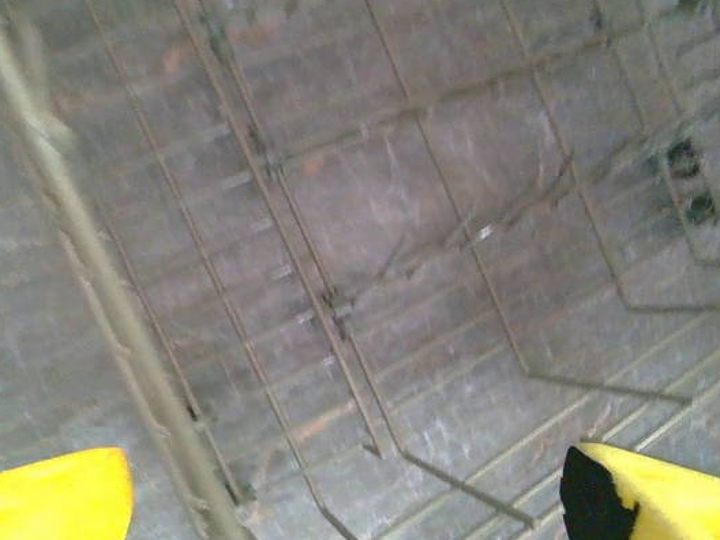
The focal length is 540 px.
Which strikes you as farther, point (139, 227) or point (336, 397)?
point (336, 397)

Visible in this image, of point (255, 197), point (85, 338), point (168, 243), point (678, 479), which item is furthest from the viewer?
point (255, 197)

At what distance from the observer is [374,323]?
0.380 m

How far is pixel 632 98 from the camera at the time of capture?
49.3cm

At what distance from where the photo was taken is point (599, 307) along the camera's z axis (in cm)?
45.6

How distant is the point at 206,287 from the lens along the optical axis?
0.340 meters

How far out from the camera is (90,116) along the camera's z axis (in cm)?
32.4

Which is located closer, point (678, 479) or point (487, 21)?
point (678, 479)

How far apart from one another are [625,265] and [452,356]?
0.619 ft

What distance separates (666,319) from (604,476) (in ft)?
1.533

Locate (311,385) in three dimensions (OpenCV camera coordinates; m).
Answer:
(-0.033, 0.077, 0.359)

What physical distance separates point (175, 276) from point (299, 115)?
140mm

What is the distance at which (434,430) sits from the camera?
0.389 m

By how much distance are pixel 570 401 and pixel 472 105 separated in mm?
250

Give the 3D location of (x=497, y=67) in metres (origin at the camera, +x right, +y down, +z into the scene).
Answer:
(0.111, -0.165, 0.441)

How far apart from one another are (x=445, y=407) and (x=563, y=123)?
0.850 ft

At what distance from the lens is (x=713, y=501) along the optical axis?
71mm

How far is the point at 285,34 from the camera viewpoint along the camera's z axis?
14.80 inches

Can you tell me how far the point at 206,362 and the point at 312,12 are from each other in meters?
0.257

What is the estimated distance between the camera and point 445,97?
16.53 inches

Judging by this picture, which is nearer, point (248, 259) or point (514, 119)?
point (248, 259)

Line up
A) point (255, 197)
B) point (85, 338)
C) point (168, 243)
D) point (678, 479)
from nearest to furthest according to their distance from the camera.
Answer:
point (678, 479)
point (85, 338)
point (168, 243)
point (255, 197)

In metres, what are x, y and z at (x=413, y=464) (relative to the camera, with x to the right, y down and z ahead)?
(0.038, 0.137, 0.379)
